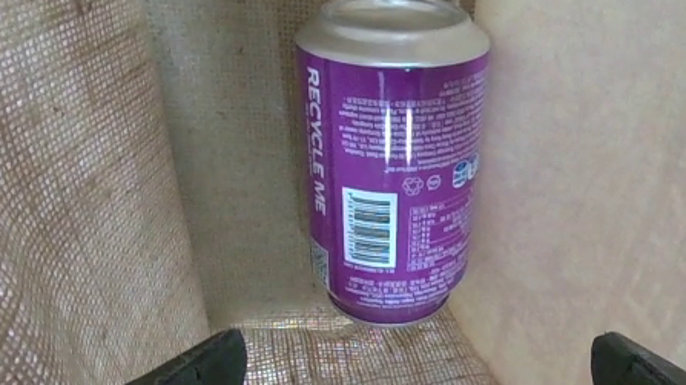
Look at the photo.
Robot, how far are your fingertips from the purple aluminium beverage can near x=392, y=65, in cm?
=> Looks like 8.3 cm.
